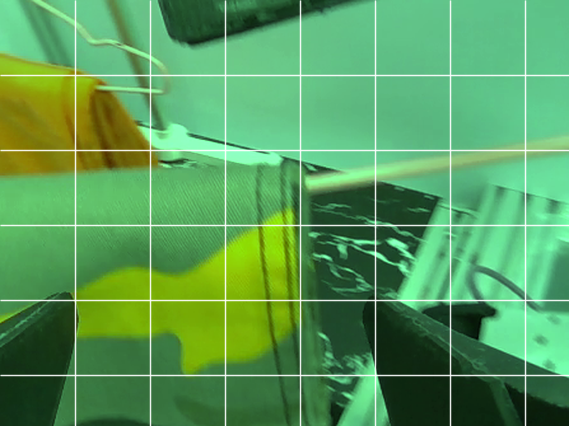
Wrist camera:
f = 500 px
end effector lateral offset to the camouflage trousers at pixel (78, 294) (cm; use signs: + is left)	4
